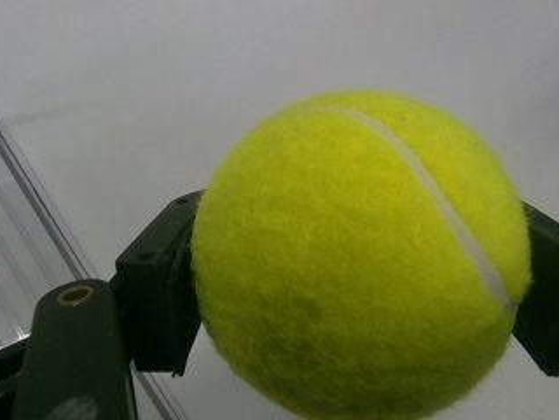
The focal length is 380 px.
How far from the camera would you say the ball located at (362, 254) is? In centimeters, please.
The depth is 4.3 cm.
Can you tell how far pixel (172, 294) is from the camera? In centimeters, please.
It's 7.3 cm away.
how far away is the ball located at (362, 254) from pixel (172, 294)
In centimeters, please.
It's about 4.3 cm.
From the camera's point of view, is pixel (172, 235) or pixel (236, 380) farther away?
Pixel (236, 380), it's more distant.
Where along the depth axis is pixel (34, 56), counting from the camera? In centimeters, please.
Approximately 22.9 cm.
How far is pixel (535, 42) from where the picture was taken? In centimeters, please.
It's roughly 33.7 cm from the lens.
